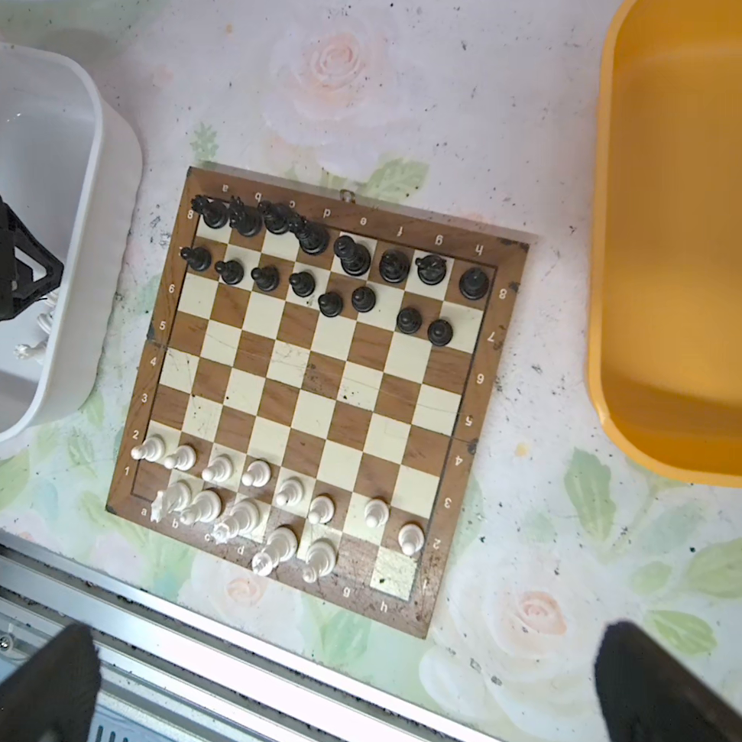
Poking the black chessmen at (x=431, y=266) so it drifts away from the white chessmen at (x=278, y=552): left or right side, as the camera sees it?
left
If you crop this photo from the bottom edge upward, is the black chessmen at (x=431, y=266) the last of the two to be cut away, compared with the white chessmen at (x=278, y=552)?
yes
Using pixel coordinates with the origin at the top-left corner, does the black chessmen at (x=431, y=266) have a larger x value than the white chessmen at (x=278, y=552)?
yes
